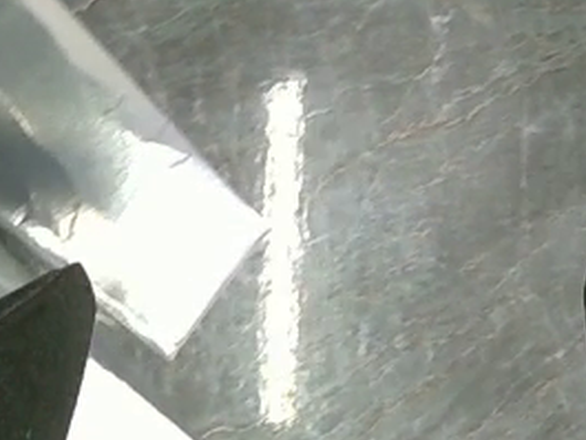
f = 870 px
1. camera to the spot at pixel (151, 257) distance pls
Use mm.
181 millimeters
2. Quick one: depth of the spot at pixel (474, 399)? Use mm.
321 millimeters
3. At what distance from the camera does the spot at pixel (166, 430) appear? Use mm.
199 millimeters
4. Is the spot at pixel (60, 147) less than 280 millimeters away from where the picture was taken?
yes
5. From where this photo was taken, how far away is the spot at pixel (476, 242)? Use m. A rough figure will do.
0.31 meters
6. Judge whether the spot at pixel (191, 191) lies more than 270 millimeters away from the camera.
no
